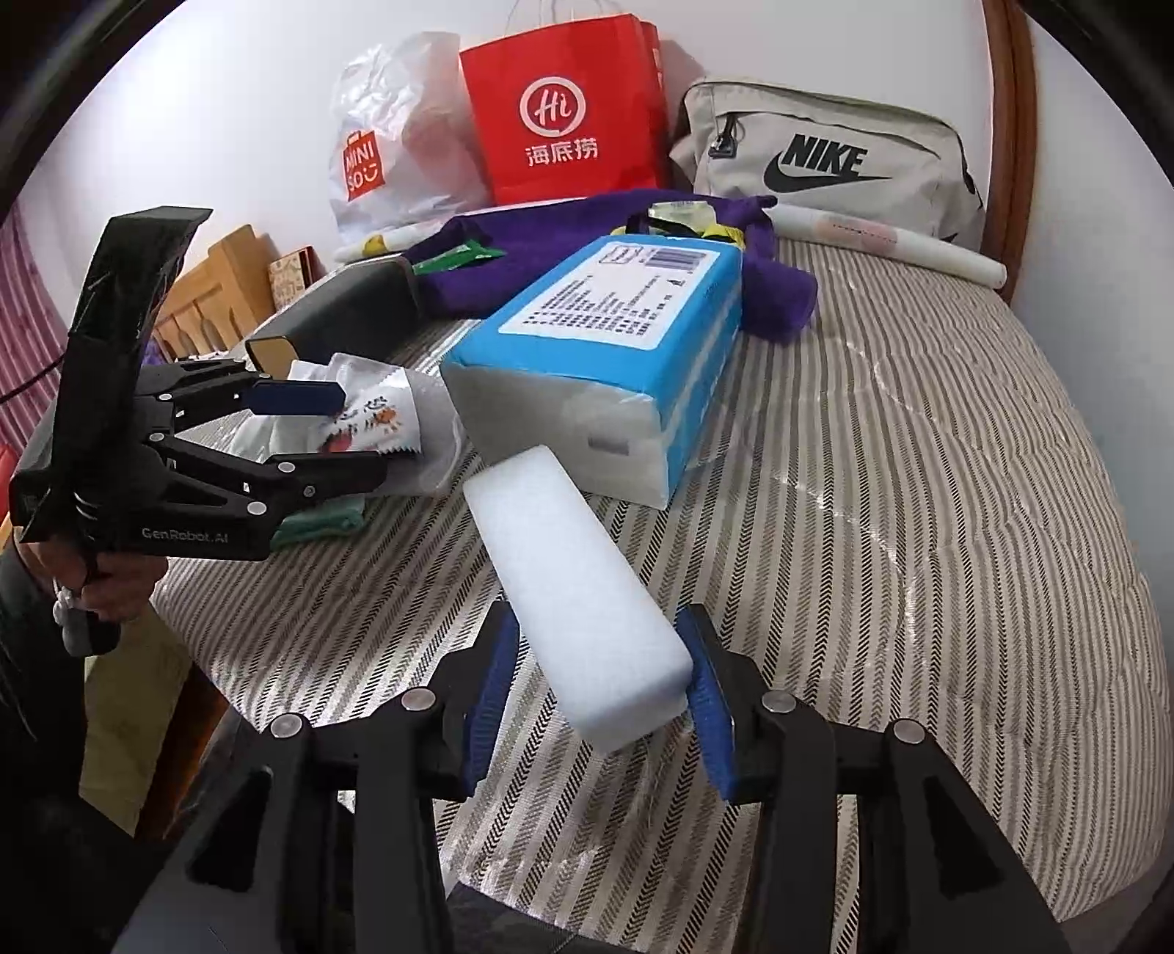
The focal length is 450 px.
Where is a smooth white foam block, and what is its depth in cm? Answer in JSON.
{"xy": [613, 660], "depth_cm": 9.2}
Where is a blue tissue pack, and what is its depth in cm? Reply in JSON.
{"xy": [601, 365], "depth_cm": 14.0}
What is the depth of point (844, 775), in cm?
6.2
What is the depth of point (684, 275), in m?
0.183
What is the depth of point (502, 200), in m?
0.511
